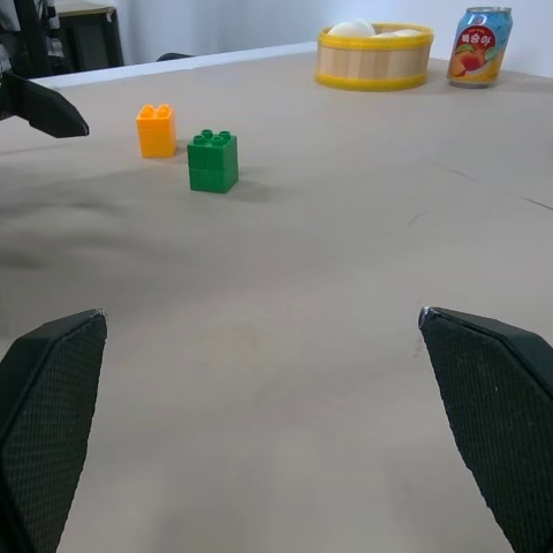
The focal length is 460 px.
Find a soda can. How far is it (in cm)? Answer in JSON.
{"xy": [479, 44], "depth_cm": 57.2}
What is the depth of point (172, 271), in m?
0.263
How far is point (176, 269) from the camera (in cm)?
26.4
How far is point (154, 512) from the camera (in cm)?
14.0
